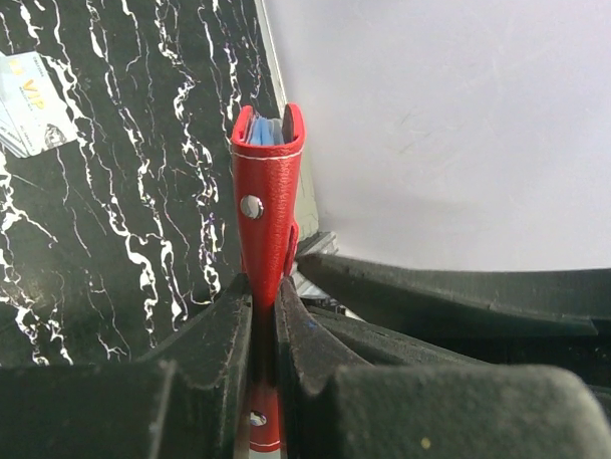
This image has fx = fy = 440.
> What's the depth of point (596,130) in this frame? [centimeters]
About 65.1 centimeters
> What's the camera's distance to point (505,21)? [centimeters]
About 65.4 centimeters
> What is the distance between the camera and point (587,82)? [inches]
About 25.0 inches
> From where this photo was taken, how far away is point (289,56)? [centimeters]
About 81.7 centimeters
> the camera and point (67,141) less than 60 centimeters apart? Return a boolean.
True
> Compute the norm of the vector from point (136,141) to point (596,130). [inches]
About 24.9 inches
